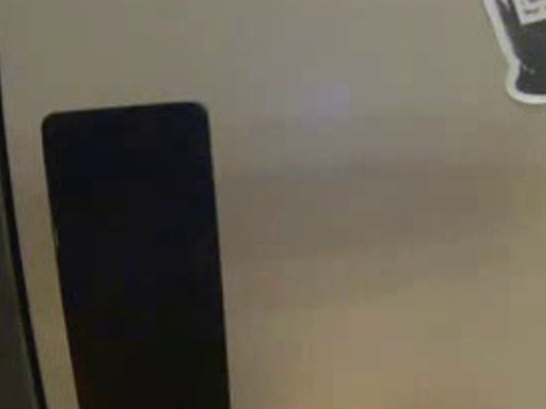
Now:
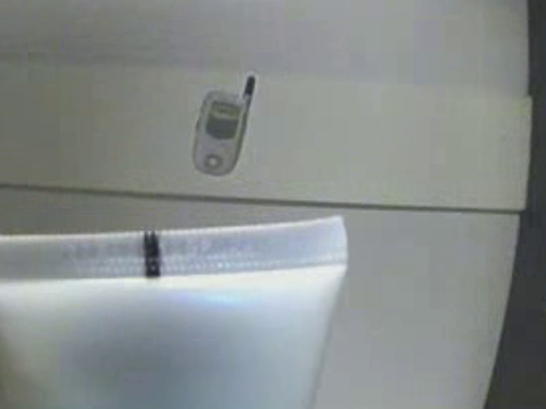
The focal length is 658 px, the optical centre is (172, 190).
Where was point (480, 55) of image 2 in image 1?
hidden
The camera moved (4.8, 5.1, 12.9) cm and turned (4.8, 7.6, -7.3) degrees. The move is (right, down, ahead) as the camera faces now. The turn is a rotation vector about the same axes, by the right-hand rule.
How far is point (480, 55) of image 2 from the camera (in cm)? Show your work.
Same point in image 1: hidden, so can't triangulate
Depth ≈ 33.2 cm
